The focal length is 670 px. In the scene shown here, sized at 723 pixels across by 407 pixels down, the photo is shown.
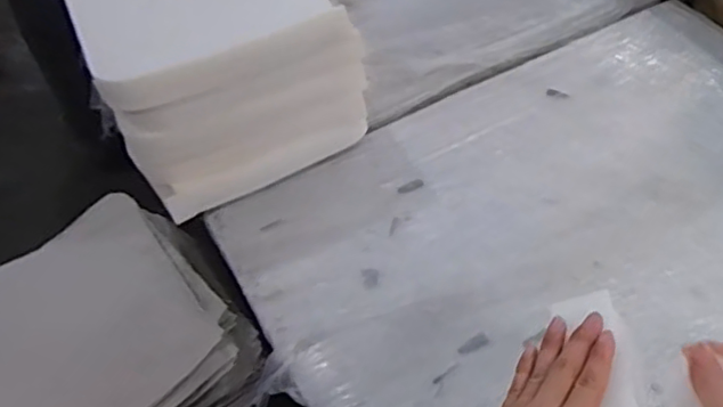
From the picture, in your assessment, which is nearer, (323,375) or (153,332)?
(323,375)

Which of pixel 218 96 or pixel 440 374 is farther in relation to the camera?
pixel 218 96

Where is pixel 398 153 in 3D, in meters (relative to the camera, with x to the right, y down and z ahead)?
(0.077, -0.098, 1.344)

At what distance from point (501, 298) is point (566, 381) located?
586mm

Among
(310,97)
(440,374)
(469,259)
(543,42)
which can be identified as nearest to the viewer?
(440,374)

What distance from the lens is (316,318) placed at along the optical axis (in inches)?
43.90

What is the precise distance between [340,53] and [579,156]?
1.576 feet

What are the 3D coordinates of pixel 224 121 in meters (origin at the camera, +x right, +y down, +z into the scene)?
(-0.235, -0.141, 1.244)

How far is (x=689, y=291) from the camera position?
1027 mm

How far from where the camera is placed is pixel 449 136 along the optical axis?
1344 mm

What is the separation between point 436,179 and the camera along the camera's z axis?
1.272 m

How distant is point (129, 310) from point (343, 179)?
45.0cm

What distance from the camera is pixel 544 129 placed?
132.1 cm

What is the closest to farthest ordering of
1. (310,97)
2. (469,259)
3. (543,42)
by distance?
(469,259), (310,97), (543,42)

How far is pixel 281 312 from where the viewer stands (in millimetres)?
1132

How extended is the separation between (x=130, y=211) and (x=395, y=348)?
65.9 centimetres

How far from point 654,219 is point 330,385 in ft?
2.041

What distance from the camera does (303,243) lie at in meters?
1.234

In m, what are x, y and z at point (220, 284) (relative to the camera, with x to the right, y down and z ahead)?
(-0.248, 0.148, 1.243)

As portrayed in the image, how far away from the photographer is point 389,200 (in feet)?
4.132

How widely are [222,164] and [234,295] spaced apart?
24.3cm

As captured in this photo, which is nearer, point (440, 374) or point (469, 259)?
point (440, 374)

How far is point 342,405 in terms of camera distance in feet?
3.317
